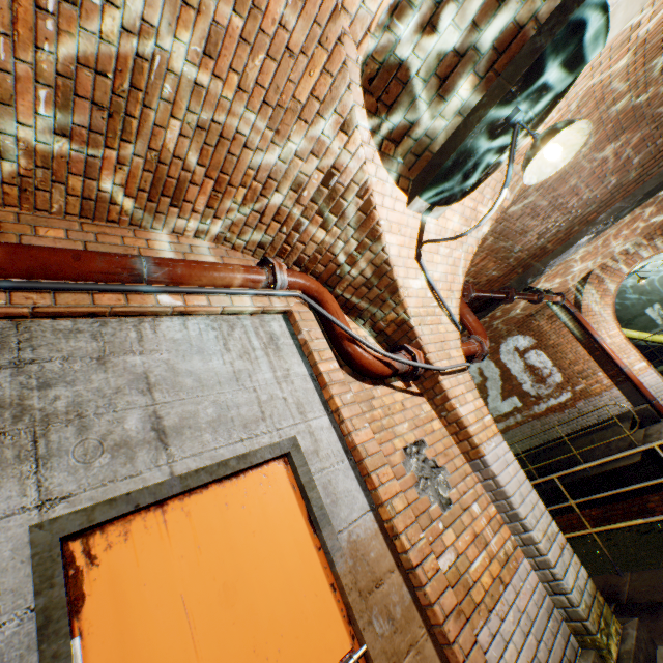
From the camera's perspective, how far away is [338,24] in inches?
74.0

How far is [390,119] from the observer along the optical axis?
7.94ft

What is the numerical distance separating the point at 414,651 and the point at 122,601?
150 cm

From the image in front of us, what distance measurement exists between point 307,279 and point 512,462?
260 cm

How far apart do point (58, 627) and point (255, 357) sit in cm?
150

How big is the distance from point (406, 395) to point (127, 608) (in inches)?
96.8

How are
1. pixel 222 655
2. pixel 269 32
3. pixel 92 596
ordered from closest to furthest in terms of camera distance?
pixel 92 596 → pixel 222 655 → pixel 269 32

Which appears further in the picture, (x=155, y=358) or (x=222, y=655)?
(x=155, y=358)

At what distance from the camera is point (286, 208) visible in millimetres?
2730

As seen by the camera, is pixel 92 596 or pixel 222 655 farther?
pixel 222 655

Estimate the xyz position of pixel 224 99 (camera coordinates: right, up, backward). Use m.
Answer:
(-0.65, 1.41, -2.02)

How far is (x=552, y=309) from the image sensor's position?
10.6 m

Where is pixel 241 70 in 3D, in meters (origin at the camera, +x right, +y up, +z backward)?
(-0.52, 1.51, -1.93)

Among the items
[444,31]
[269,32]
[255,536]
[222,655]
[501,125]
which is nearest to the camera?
[222,655]

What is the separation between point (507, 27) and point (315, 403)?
277cm

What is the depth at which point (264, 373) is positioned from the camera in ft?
7.48

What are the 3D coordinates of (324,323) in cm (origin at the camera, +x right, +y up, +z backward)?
(-6, 7, -298)

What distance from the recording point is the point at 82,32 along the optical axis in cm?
154

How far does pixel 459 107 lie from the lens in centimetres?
247

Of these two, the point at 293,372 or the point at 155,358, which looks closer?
the point at 155,358

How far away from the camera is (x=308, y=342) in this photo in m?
2.58

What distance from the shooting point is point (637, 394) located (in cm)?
921

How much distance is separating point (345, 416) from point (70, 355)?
1641mm
